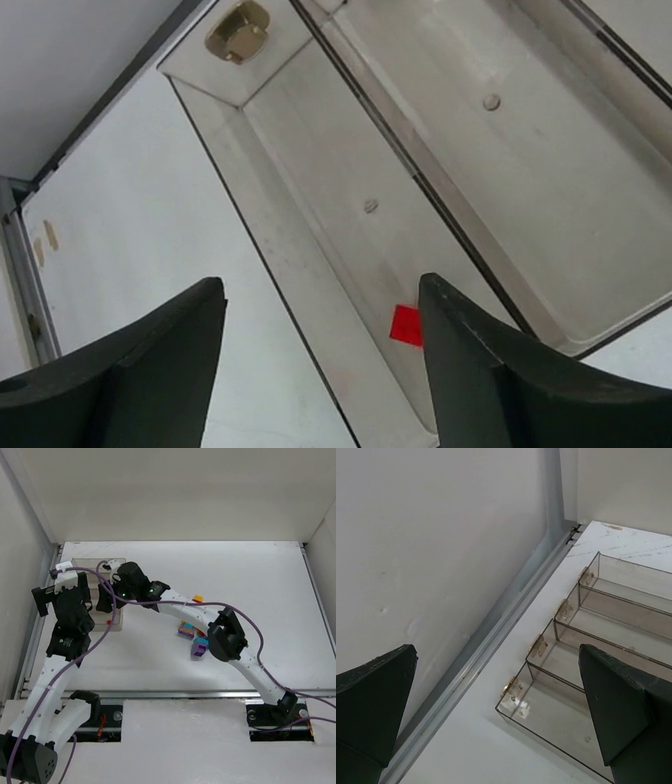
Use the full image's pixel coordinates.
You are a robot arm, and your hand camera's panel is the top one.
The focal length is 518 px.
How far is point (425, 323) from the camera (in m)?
0.138
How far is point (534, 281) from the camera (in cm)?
22.6
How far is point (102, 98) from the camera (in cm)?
48.6
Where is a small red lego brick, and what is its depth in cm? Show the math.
Pixel: (405, 323)
Edges: (405, 342), (412, 305)
Span in the image = √((412 - 405)² + (342 - 305)²) = 38 px
Real span ≈ 1.7 cm
Distance = focal length × real span / span in the image = 518 × 1.7 / 38 = 23.2 cm
